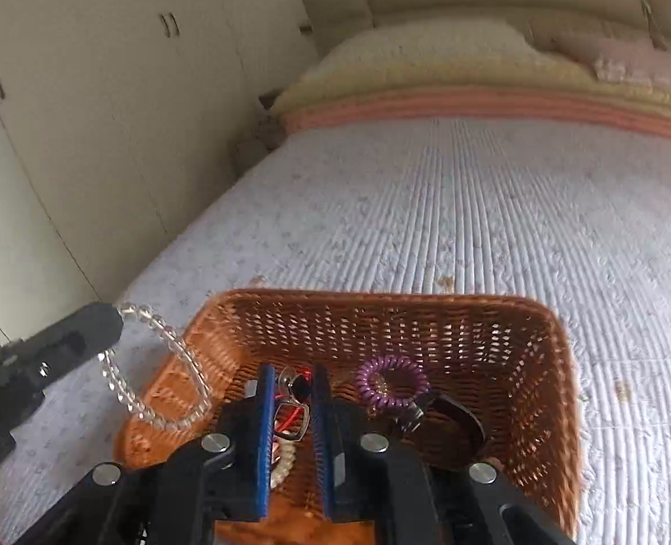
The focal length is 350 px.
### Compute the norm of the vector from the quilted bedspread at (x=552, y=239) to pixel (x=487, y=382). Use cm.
23.9 centimeters

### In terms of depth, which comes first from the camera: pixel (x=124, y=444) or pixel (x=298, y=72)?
pixel (x=124, y=444)

